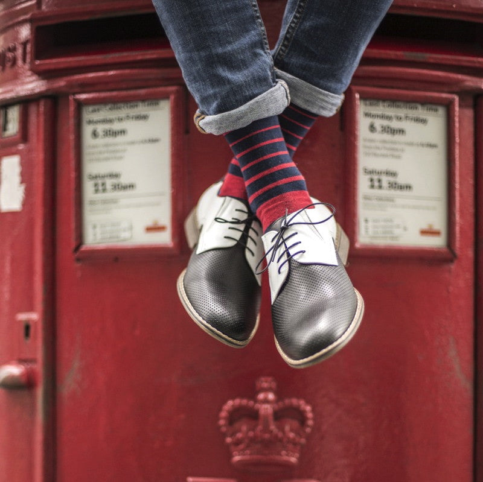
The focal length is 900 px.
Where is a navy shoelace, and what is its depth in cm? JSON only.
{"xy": [284, 240], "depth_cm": 108.3}
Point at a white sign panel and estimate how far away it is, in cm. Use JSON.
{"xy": [402, 174], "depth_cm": 130.7}
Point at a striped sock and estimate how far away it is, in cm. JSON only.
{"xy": [268, 170], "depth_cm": 109.0}
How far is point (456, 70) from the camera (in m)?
1.313
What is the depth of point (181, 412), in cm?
127.3
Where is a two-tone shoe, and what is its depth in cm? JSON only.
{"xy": [222, 268], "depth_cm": 113.8}
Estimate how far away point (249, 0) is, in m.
1.076
